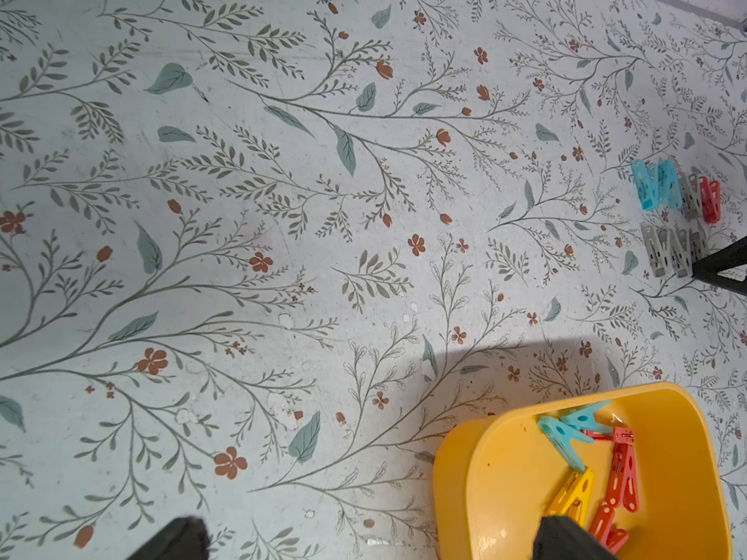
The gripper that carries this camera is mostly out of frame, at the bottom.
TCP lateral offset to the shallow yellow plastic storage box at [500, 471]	right: 9 centimeters
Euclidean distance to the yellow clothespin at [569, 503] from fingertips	28 centimeters
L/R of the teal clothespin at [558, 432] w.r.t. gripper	right
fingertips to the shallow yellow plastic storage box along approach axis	15 centimeters
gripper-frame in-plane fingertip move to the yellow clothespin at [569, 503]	right: 15 centimeters, down: 18 centimeters
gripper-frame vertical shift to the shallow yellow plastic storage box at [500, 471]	down: 14 centimeters
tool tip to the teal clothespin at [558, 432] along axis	18 centimeters
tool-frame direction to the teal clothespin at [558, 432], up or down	down
